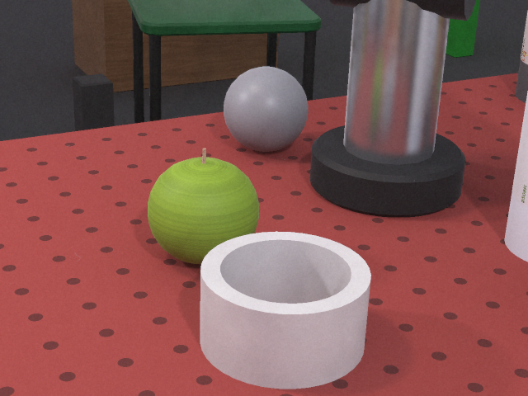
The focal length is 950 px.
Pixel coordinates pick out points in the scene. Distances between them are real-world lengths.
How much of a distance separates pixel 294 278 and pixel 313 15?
71.49 inches

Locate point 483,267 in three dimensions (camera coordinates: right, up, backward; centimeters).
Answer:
(15.3, -4.9, -66.5)

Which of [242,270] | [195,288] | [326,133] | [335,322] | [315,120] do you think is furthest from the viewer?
[315,120]

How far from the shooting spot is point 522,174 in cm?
66.5

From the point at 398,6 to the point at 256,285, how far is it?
237mm

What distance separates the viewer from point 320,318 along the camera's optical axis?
51.2 centimetres

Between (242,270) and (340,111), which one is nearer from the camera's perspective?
(242,270)

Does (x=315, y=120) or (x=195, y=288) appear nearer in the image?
(x=195, y=288)

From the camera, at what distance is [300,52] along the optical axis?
3.712m

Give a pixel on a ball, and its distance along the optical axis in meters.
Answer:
[266,109], 0.802 meters

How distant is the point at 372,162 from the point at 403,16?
0.383 feet

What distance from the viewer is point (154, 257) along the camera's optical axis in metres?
0.661

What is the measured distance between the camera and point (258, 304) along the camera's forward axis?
0.515 m

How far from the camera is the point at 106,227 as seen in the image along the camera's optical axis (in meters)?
0.701

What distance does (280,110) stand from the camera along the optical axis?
80.4cm

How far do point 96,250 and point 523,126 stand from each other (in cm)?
30.9

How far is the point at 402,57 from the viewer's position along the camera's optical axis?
0.704 m

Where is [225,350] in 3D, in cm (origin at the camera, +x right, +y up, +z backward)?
(-2.1, -8.5, -53.2)
